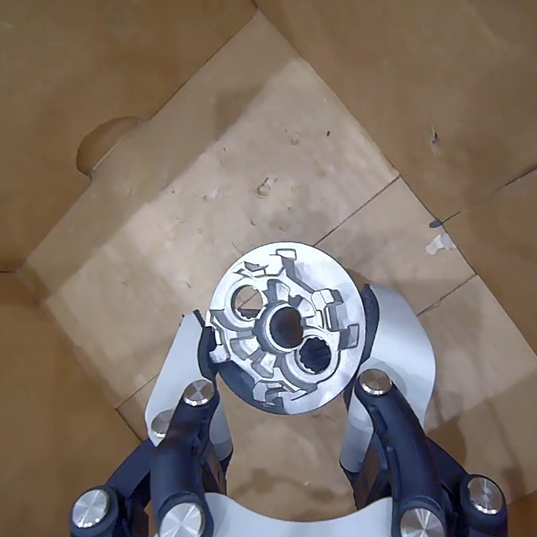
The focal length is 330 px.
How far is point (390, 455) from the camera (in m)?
0.072
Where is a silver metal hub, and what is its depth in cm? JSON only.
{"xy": [286, 315], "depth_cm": 11.2}
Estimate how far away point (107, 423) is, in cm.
20.2
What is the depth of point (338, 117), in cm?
16.5
